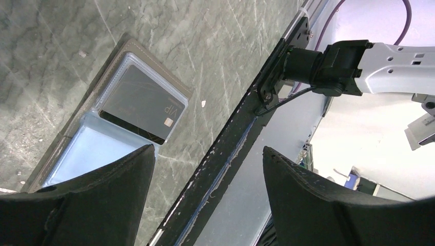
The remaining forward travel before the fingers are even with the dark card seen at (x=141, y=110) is 2.6 inches.
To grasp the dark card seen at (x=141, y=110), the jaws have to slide left.
